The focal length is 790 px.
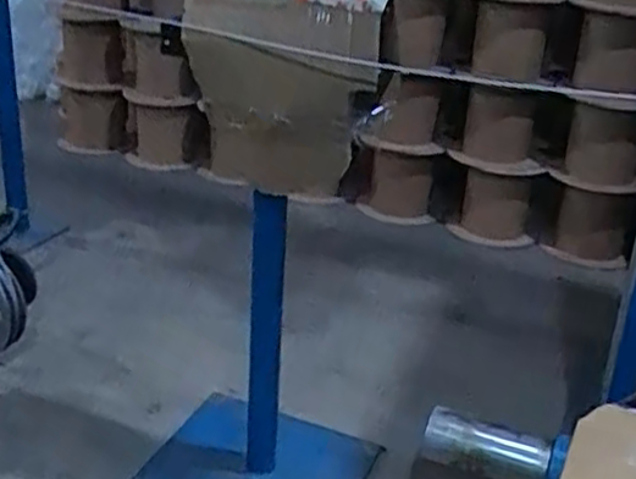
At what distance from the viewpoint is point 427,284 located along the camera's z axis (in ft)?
9.098

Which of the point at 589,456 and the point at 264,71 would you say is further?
the point at 264,71

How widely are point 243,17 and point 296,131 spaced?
211mm

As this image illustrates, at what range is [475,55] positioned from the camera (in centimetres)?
264.5

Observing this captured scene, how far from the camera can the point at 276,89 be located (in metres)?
1.288

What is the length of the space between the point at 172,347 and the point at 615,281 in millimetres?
1529

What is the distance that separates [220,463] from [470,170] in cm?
155.8

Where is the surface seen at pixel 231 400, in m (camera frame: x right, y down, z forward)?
(-0.207, 0.383, 1.912)

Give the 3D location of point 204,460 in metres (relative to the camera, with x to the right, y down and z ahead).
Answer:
(-0.252, 0.490, 1.784)

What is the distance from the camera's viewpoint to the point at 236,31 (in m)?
1.312

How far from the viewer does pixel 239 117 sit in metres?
1.352

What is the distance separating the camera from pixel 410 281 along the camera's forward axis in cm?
283.9

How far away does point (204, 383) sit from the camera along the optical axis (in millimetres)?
2007

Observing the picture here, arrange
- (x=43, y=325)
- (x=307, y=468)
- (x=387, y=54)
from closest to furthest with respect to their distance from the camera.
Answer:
(x=387, y=54), (x=307, y=468), (x=43, y=325)

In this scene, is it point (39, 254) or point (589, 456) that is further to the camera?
point (39, 254)

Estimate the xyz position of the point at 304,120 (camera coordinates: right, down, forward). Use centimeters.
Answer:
(-2.2, -19.7, 130.9)

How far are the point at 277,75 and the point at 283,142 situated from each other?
11.3 cm

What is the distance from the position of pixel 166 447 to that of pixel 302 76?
3.219 ft

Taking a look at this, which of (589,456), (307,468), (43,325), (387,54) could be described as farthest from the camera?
(43,325)

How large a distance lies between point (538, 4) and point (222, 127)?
4.886 ft

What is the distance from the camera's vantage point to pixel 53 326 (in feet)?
7.628

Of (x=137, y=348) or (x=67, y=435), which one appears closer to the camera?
(x=67, y=435)

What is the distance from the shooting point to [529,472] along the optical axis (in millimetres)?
1458
